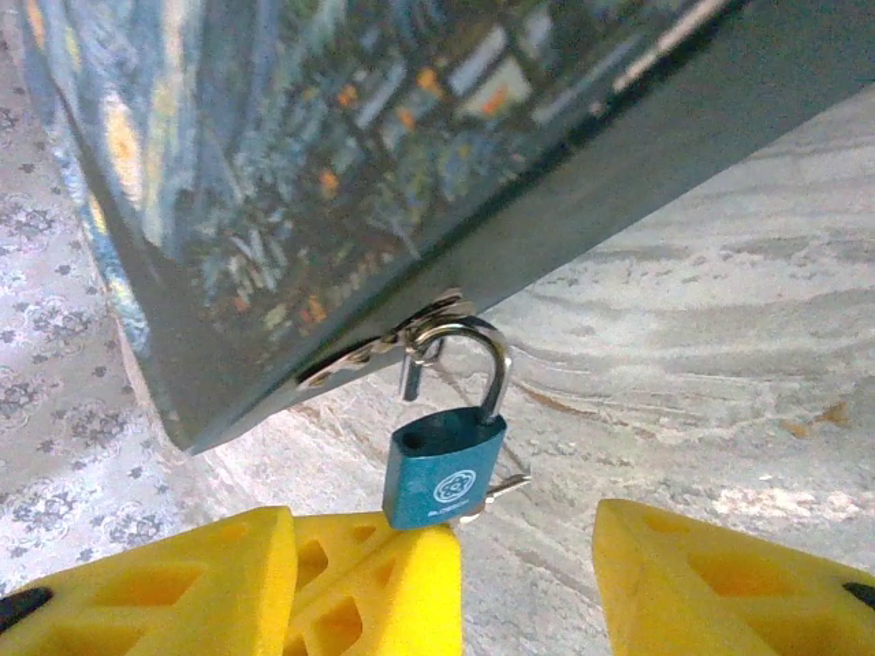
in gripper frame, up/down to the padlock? Up: 0.5 cm.
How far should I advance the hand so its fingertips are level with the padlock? 1.5 cm.
